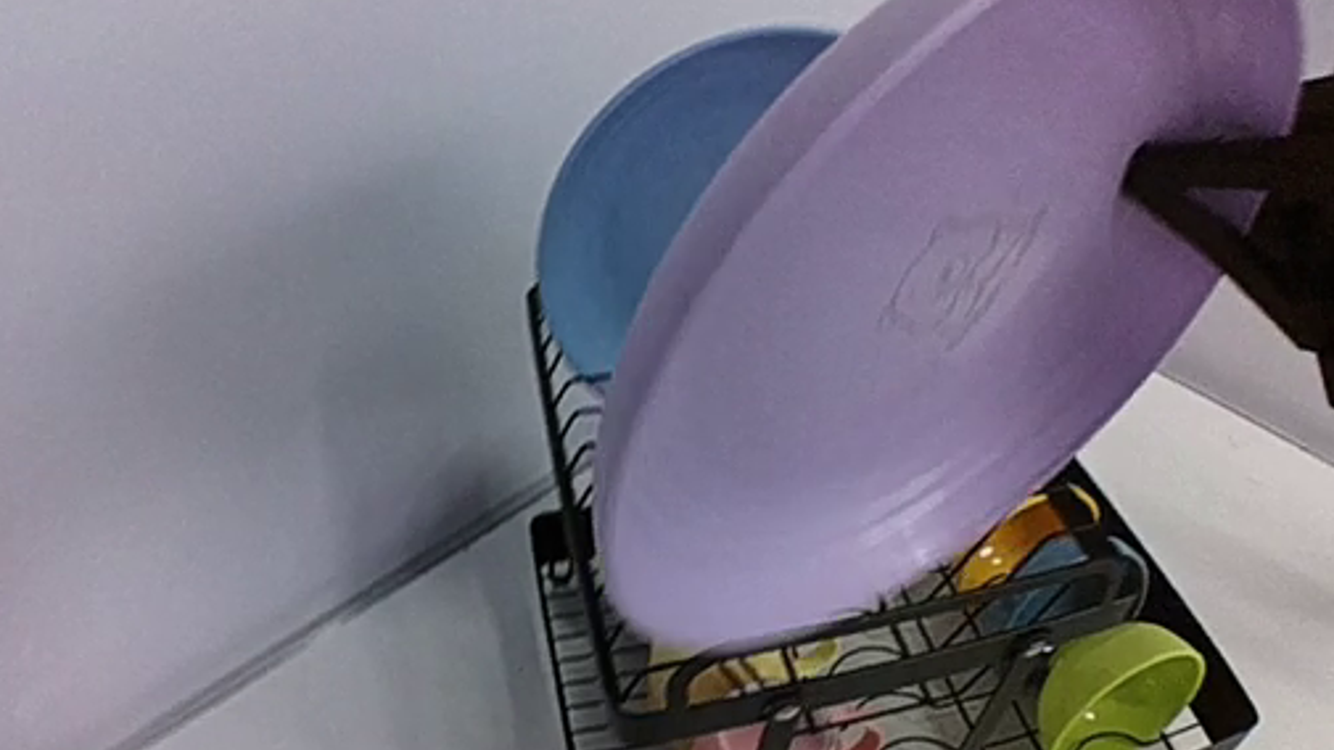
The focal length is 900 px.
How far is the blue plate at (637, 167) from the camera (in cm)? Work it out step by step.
Real size ≈ 14.2 cm
Edge pixels: (550, 322), (744, 32)
Size in pixels = √((744 - 550)² + (322 - 32)²) = 349 px
Depth = focal length × real size / size in pixels = 900 × 14.2 / 349 = 36.6 cm
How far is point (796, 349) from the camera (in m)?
0.177
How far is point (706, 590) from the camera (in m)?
0.203
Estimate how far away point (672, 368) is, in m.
0.144
